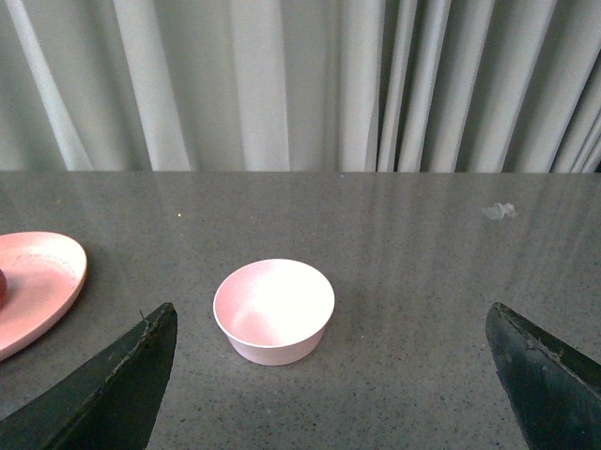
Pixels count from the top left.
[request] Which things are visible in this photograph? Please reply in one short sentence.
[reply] A pink bowl, a pink plate with a reddish object on it, a small whitish scrap, a dark grey surface, a pale curtain and two dark gripper fingers are visible.
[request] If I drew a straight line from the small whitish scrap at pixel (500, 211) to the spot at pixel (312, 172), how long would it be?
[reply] 333 mm
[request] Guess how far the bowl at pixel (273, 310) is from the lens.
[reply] 418 mm
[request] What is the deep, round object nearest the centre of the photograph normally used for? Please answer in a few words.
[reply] Holding or serving food.
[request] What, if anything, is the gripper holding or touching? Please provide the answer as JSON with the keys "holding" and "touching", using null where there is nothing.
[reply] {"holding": null, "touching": null}
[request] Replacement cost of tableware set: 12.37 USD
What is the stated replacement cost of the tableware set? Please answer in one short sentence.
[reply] The stated replacement cost of the tableware set is 12.37 USD.
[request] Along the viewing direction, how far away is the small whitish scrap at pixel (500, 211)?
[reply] 596 mm
